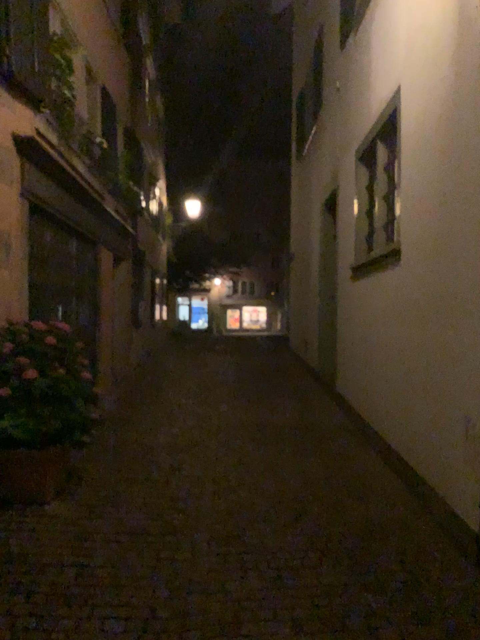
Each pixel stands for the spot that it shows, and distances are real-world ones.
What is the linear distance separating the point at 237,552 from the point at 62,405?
1664mm

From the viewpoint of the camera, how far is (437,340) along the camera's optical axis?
3494mm

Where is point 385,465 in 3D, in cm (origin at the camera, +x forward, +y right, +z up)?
(446, 121, -126)

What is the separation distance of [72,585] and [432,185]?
3237mm

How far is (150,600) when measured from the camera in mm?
2691

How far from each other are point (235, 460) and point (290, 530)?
4.67 ft

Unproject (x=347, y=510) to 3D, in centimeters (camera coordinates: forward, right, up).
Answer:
(366, 74, -134)

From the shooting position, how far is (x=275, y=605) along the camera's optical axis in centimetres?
263

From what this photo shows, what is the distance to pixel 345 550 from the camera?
10.2 feet

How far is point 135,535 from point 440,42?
3.64 m

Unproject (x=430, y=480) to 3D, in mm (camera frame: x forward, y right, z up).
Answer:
(3627, 1284, -1123)

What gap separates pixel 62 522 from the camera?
11.4 ft

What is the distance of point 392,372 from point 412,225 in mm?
1260

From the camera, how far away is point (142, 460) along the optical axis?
4.75 m

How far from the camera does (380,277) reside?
4984 mm

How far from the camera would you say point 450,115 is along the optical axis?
3.31 meters

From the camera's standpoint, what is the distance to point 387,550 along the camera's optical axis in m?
3.09
